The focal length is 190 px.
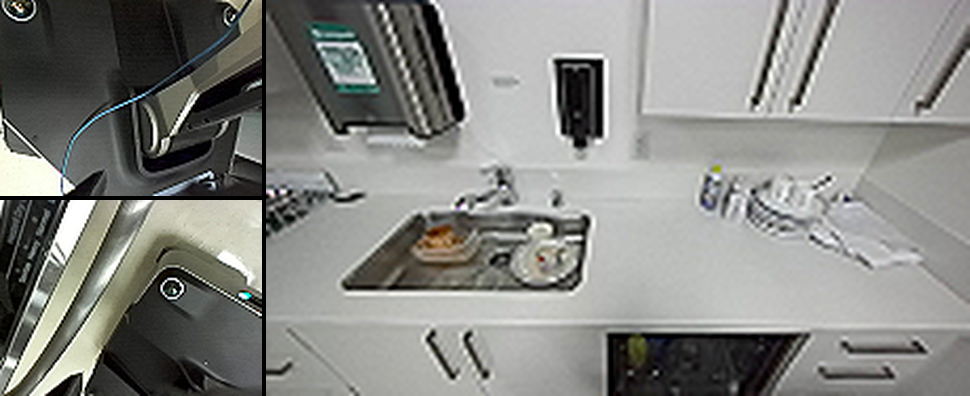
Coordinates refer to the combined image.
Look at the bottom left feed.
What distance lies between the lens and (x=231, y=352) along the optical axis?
0.474 meters

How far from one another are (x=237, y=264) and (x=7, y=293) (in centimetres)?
70.1

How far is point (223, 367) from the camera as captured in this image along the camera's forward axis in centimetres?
49.3

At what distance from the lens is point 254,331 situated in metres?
0.441

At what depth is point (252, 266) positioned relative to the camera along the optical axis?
673mm

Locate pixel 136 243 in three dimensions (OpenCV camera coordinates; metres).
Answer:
(0.019, -0.212, 0.741)

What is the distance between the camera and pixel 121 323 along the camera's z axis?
0.642 m

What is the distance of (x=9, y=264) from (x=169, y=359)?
0.510m

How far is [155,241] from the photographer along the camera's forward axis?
0.722 m

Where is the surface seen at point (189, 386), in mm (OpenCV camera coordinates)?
(150, 232, 513)

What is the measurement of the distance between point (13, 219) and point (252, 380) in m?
0.560

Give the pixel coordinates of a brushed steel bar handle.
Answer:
[96, 300]

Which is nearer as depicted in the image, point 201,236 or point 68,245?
point 68,245

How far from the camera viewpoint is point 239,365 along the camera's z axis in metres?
0.474

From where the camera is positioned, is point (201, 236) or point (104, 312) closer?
point (201, 236)

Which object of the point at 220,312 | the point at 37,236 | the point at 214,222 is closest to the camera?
the point at 37,236

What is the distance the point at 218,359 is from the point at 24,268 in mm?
482

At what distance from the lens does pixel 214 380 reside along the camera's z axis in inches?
19.39
